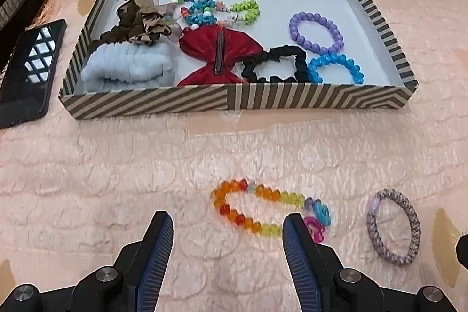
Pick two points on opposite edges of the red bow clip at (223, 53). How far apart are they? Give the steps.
Real size ≈ 6.8 cm
Edges: (190, 55), (260, 52)
Size in the image = √((260 − 190)² + (55 − 52)²) = 70 px
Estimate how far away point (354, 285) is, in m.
0.071
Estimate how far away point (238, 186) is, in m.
0.215
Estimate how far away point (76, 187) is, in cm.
21.5
